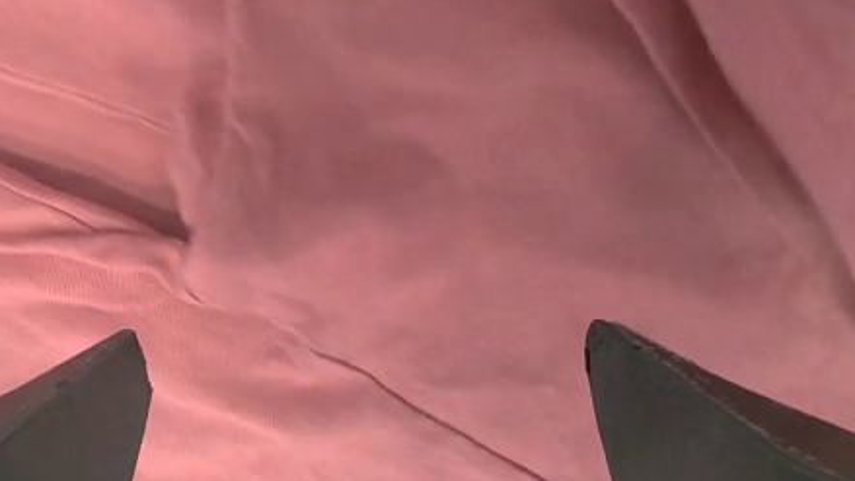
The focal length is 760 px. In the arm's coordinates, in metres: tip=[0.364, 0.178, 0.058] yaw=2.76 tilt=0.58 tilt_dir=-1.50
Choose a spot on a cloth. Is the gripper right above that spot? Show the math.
Cloth: at (353, 84)
Where the gripper would land: (418, 261)
Offset right in the picture ≈ -0.016 m
Offset up in the picture ≈ 0.043 m
Picture right, in the arm's axes = (cos(yaw), sin(yaw)) = (cos(2.76), sin(2.76)) = (-0.928, 0.372)
Picture up, in the arm's axes = (-sin(yaw), cos(yaw)) = (-0.372, -0.928)
Move = offset right * picture right + offset up * picture up = -0.016 * (-0.928, 0.372) + 0.043 * (-0.372, -0.928) = (-0.001, -0.046) m
New position = tip + move = (0.364, 0.178) + (-0.001, -0.046) = (0.363, 0.132) m
Length of the move = sqrt((-0.001)^2 + (-0.046)^2) = 0.046 m
Lined up (within 0.02 m)? 0.046 >= 0.02, so no
